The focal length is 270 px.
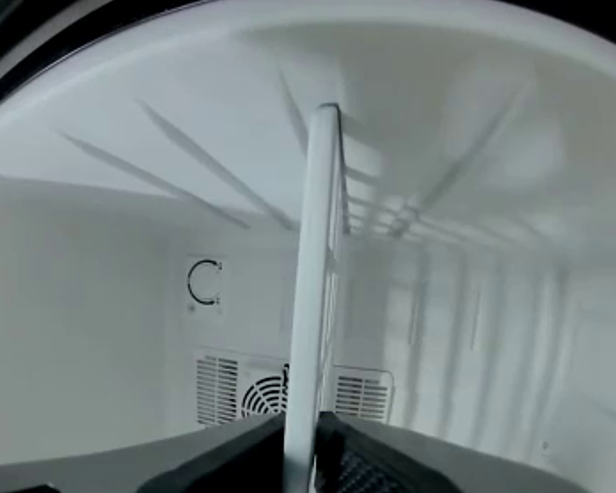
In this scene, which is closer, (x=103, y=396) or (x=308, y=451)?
(x=308, y=451)

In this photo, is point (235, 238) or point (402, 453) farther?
point (235, 238)

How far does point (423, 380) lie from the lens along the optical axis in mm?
228

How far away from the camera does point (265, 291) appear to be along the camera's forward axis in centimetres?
24.8

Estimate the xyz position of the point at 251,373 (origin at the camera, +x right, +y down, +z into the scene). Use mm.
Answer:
(-55, 122, 237)

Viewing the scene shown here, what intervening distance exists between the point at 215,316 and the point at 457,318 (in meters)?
0.230

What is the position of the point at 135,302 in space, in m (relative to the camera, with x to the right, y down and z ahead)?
(-0.163, 0.050, 0.224)

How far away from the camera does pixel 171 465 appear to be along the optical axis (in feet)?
0.167

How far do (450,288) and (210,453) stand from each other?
0.228 meters

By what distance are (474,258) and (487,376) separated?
0.115m

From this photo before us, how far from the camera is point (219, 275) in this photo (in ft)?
0.824

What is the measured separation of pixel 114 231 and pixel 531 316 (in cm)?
38.6

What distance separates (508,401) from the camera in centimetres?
20.0

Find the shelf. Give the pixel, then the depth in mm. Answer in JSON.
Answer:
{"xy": [316, 272], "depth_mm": 81}

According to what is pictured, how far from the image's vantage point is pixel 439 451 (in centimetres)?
6.2

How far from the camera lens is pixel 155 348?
9.46 inches

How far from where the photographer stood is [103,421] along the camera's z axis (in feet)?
0.563

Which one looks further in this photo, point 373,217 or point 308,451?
point 373,217
